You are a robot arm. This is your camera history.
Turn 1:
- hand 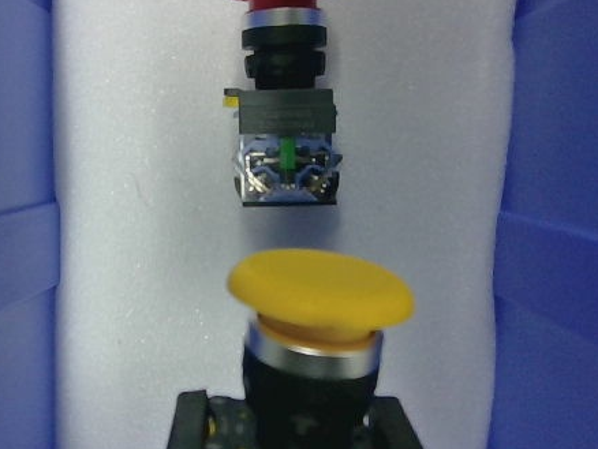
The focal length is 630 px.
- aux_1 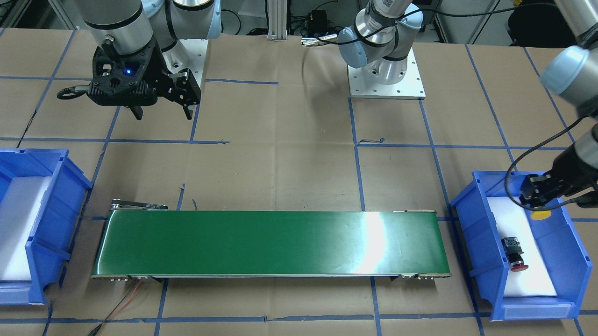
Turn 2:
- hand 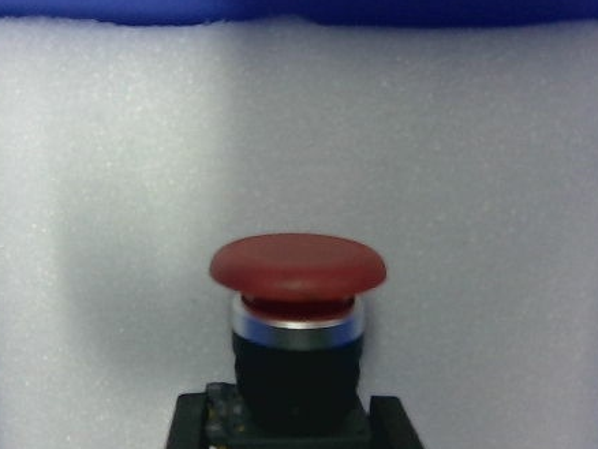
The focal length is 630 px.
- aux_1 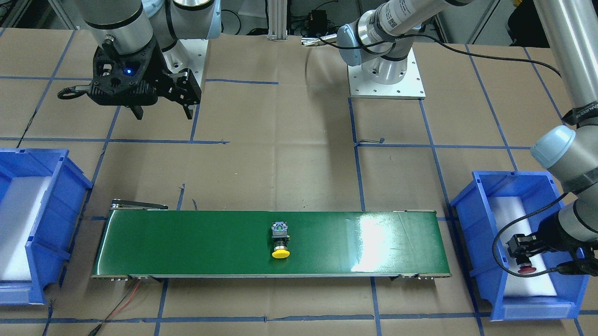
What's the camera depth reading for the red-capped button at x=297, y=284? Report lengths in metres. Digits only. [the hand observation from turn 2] 0.13
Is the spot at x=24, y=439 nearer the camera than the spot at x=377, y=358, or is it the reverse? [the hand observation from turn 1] spot at x=377, y=358
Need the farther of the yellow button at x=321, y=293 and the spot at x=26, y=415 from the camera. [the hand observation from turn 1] spot at x=26, y=415
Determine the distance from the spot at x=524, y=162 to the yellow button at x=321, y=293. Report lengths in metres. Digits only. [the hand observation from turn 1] 0.13
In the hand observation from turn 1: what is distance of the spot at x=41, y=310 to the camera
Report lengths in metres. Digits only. 0.23
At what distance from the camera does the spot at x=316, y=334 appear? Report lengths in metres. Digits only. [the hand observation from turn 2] 0.13
